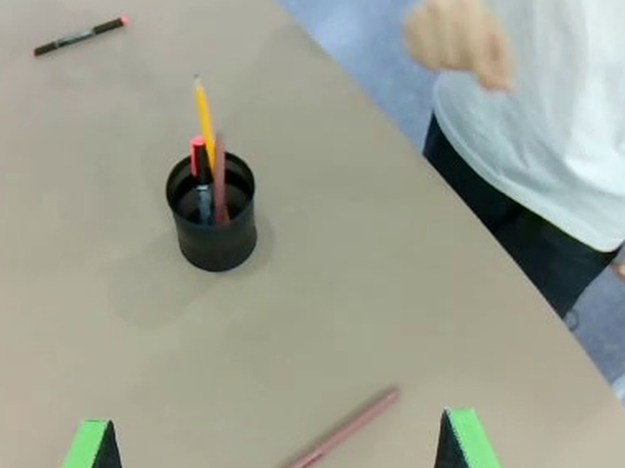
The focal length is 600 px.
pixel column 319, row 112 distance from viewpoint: 70.4 cm
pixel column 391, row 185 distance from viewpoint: 66.3 cm
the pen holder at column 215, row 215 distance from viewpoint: 58.0 cm
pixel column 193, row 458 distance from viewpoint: 51.4 cm
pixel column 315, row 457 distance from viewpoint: 51.8 cm
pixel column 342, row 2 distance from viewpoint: 215.8 cm
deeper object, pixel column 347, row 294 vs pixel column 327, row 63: Pixel column 327, row 63
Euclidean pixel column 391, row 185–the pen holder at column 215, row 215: 20.4 cm
